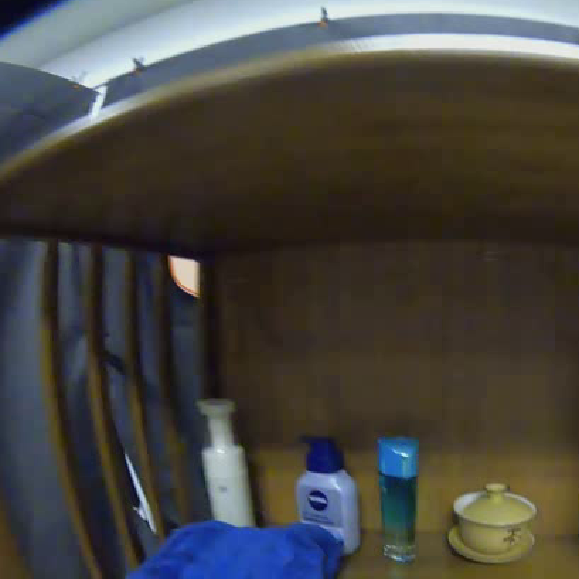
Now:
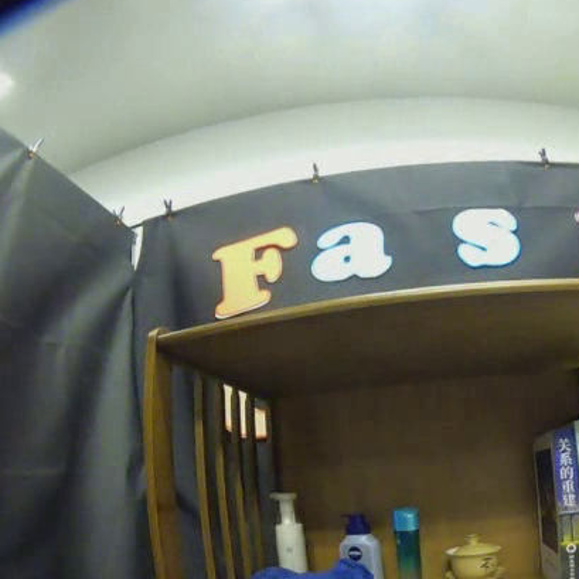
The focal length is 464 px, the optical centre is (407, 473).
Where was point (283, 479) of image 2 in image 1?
[222, 374]
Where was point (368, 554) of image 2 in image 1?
[338, 501]
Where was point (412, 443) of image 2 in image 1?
[420, 334]
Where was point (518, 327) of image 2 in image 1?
out of view
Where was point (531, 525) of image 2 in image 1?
out of view
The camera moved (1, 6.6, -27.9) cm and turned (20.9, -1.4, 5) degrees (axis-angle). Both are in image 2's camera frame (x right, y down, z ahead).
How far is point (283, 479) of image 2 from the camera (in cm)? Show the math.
Same point in image 1: (222, 374)
Lens distortion: too large to triangulate
Depth by eye ≈ 80.8 cm
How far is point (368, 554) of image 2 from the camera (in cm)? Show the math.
Same point in image 1: (338, 501)
Lens distortion: too large to triangulate
Depth by eye ≈ 70.7 cm
